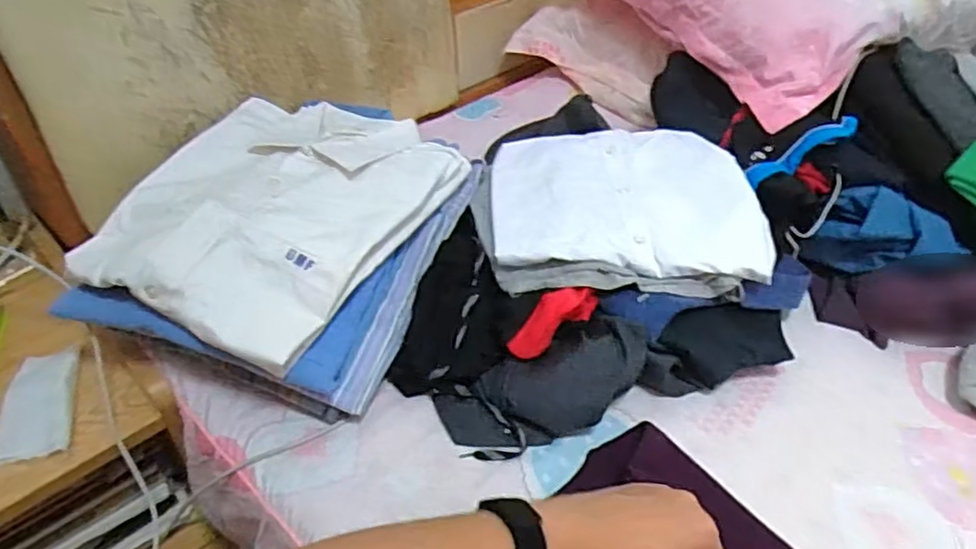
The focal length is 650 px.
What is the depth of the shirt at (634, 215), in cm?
69.6
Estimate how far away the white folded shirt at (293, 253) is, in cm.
64.5
